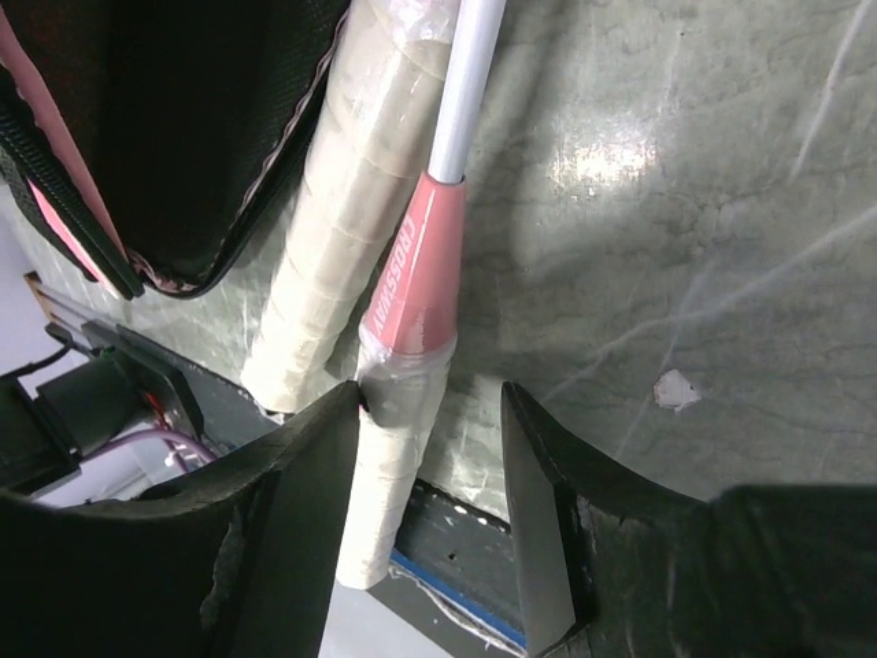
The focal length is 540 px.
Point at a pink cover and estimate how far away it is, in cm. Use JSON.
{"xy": [413, 309], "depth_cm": 11.9}
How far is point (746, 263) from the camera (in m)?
0.093
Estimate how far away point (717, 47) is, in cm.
8.1
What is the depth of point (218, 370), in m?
0.315
